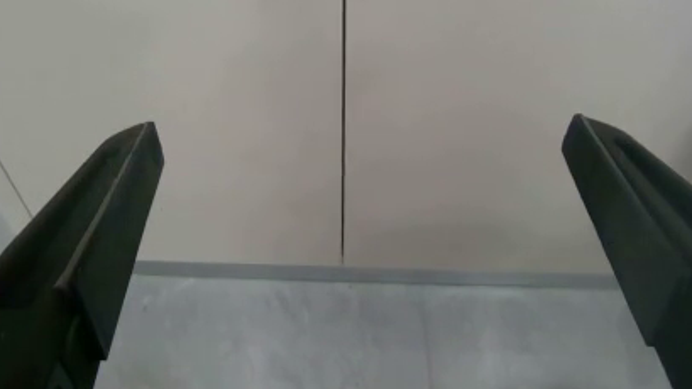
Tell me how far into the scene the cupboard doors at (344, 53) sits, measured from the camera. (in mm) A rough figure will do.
I'd estimate 489 mm.

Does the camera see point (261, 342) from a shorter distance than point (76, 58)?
nope

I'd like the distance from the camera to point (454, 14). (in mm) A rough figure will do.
455 mm.

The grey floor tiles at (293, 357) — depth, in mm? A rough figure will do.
Somewhere near 743 mm.

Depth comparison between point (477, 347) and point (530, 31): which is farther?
Point (477, 347) is further.

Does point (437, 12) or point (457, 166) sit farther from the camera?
Point (457, 166), I'd say.

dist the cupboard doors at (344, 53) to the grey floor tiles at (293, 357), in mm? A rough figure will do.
Around 431 mm, point to point.

